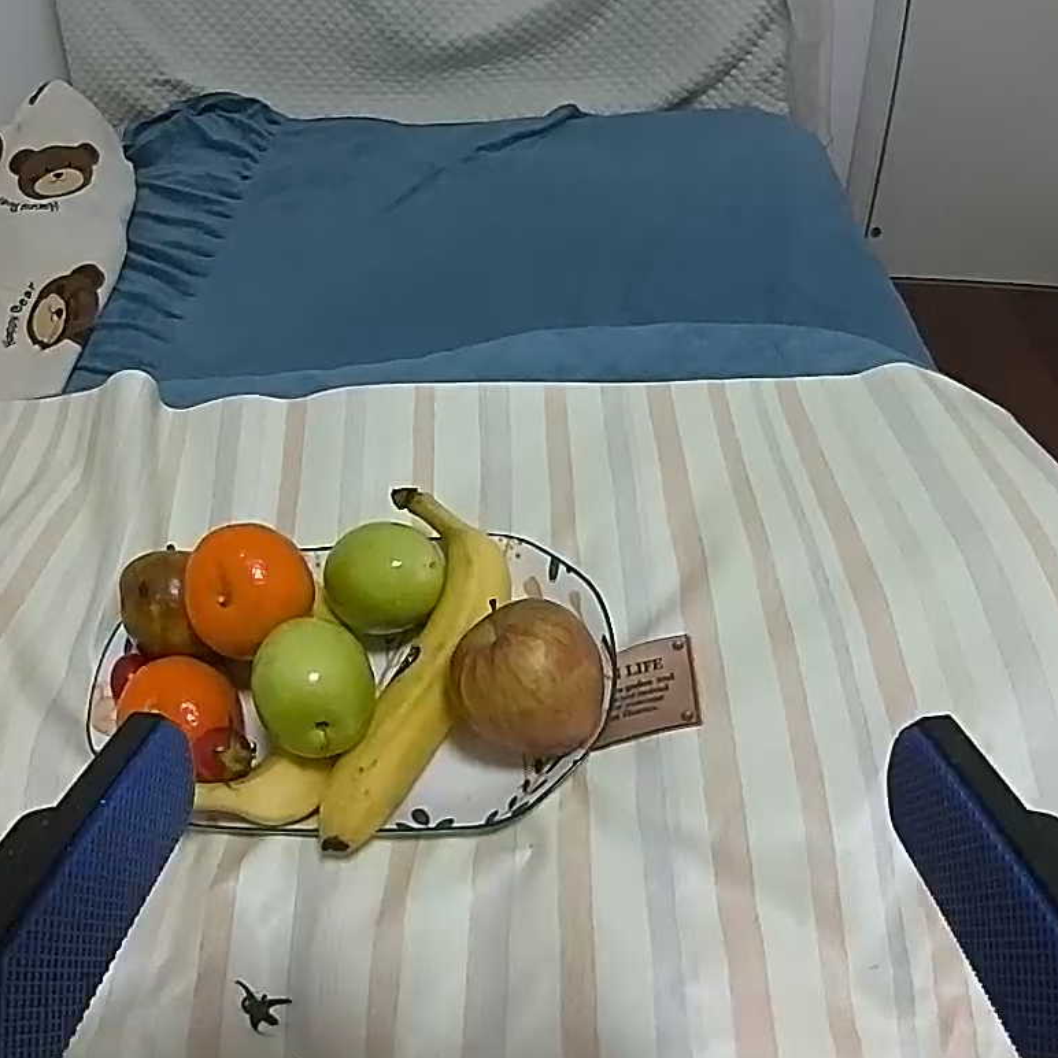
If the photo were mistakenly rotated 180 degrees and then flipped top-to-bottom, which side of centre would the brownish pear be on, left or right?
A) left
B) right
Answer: B
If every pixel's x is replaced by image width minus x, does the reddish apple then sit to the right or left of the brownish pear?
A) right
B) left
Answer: B
